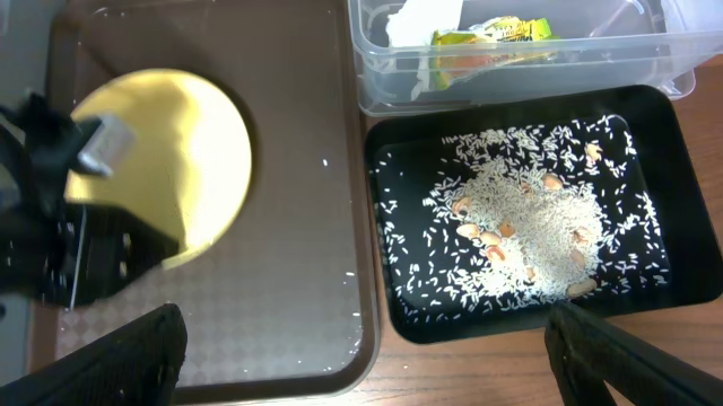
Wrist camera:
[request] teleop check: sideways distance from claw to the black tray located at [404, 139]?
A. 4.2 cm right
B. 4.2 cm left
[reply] A.
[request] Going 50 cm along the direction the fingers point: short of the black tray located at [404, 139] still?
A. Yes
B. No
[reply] B.
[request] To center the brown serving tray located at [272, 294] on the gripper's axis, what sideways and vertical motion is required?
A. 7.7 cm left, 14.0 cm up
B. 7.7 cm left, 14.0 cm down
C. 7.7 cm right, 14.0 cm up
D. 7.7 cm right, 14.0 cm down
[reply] B.
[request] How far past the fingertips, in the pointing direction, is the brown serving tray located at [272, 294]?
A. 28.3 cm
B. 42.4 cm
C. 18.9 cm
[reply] C.
